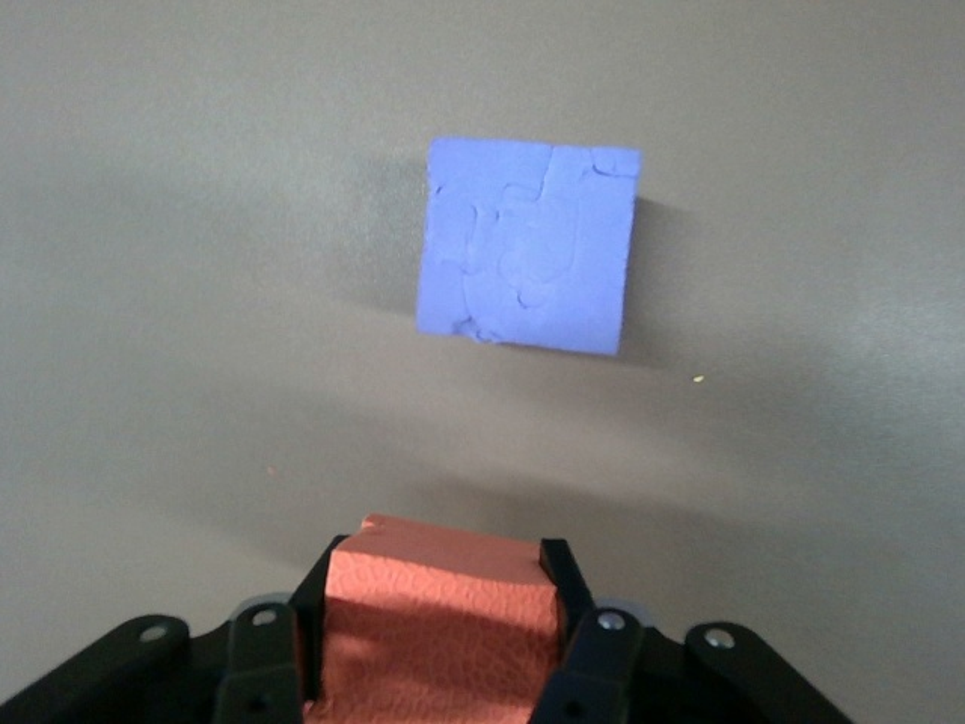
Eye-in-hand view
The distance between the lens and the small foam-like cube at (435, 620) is 13 centimeters.
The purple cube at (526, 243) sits 17 centimeters from the camera.
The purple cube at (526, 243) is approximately 6 centimeters in width.
